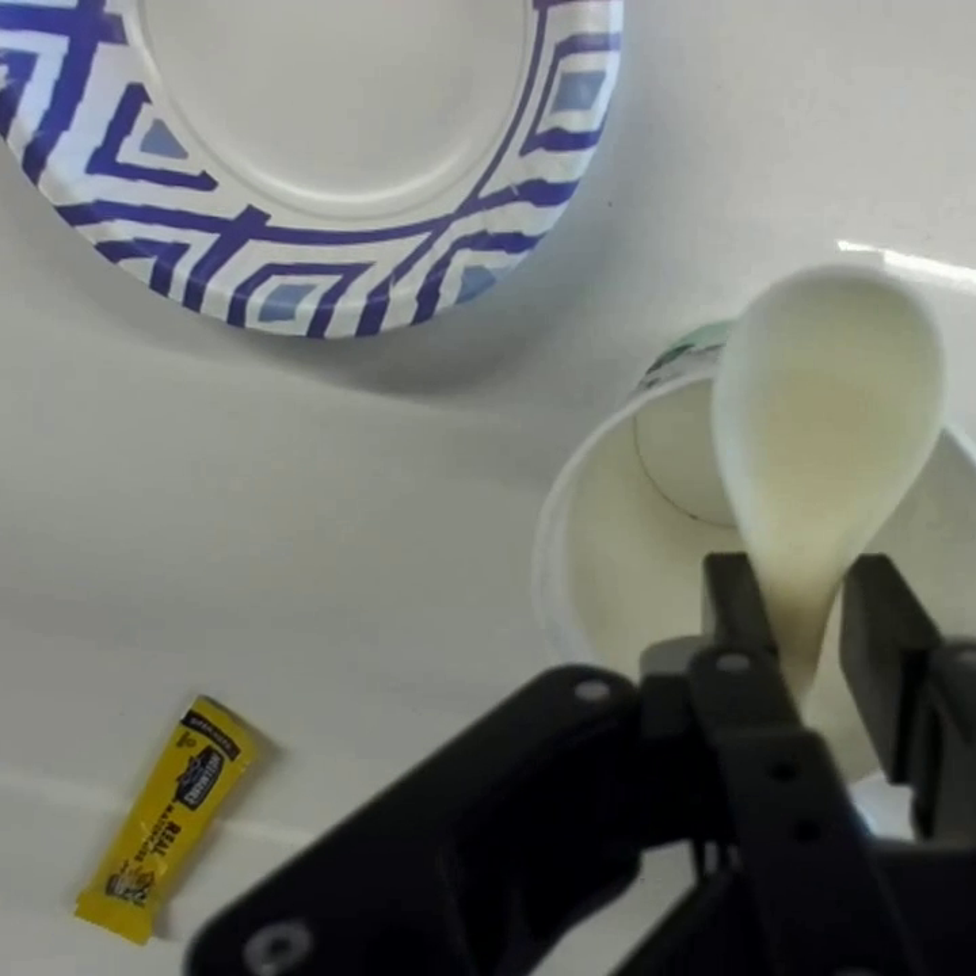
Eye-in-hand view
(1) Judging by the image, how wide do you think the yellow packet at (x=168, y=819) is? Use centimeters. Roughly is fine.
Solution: Approx. 3cm
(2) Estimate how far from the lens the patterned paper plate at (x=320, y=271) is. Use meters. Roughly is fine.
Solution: Approx. 0.25m
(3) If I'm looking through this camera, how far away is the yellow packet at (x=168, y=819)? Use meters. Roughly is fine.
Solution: Approx. 0.34m
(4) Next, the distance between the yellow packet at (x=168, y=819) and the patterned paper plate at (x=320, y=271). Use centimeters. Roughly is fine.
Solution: Approx. 20cm
